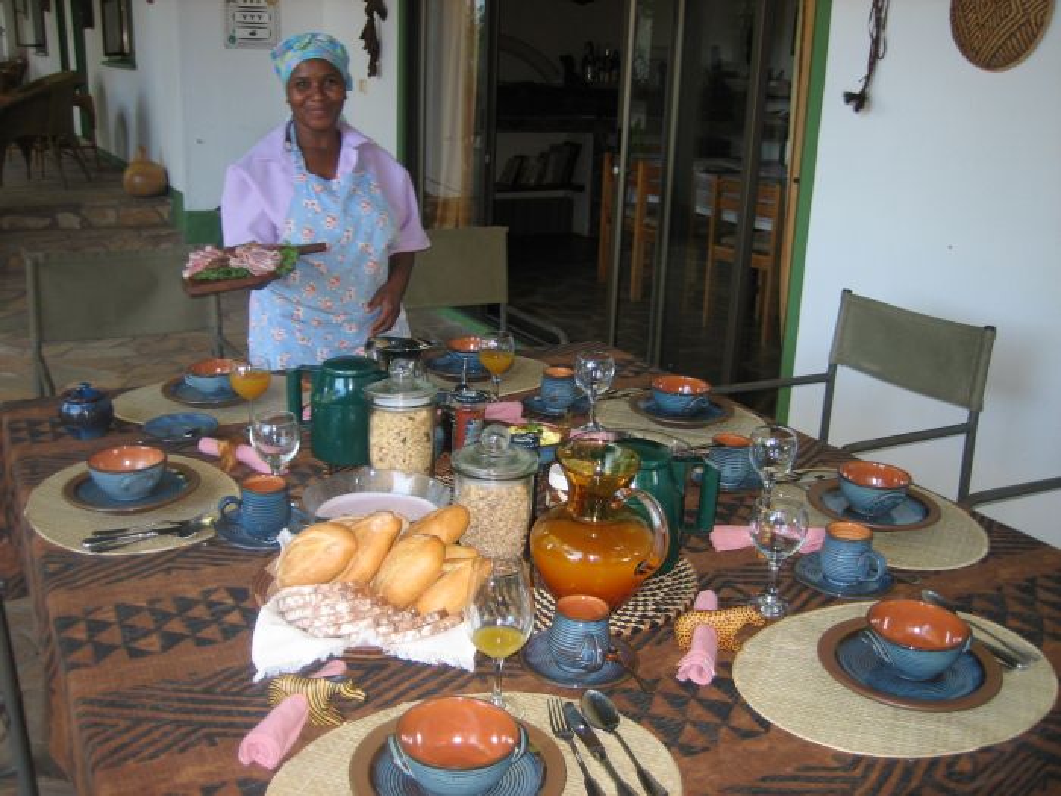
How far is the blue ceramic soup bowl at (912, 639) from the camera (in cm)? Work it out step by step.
Opposite edges: (866, 635), (971, 635)
Real span ≈ 12.9 cm
Span in pixels = 971 − 866 = 105 px
Focal length ≈ 1090 px
Depth = focal length × real span ÷ span in pixels = 1090 × 12.9 ÷ 105 = 133.9 cm
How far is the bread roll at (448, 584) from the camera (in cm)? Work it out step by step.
Opposite edges: (478, 557), (432, 614)
Real span ≈ 9.4 cm
Span in pixels = √((478 − 432)² + (614 − 557)²) = 73 px
Depth = focal length × real span ÷ span in pixels = 1090 × 9.4 ÷ 73 = 140.4 cm
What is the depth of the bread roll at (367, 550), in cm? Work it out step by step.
Opposite edges: (386, 511), (342, 583)
Real span ≈ 11.1 cm
Span in pixels = √((386 − 342)² + (583 − 511)²) = 84 px
Depth = focal length × real span ÷ span in pixels = 1090 × 11.1 ÷ 84 = 144.0 cm
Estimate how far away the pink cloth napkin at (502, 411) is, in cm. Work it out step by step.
Opposite edges: (484, 412), (523, 412)
Real span ≈ 7.7 cm
Span in pixels = 523 − 484 = 39 px
Depth = focal length × real span ÷ span in pixels = 1090 × 7.7 ÷ 39 = 215.2 cm
